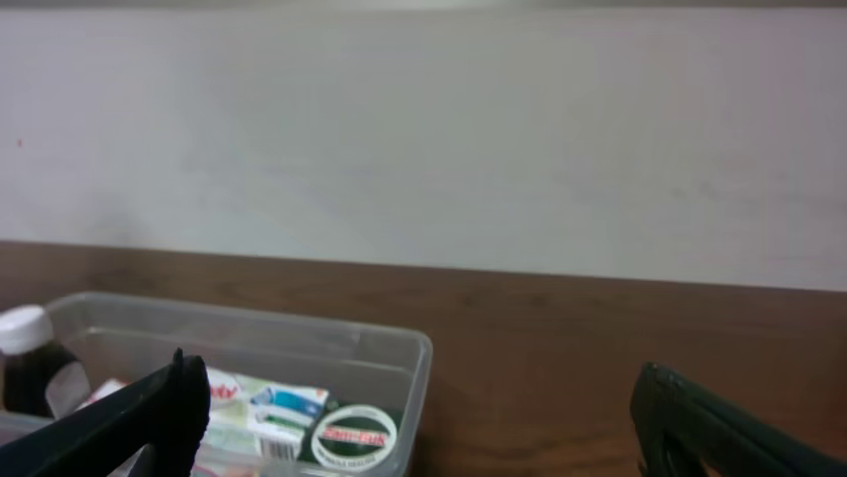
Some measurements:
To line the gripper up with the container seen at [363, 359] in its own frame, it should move 46 mm left and 157 mm down.
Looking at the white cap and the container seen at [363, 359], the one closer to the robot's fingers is the container.
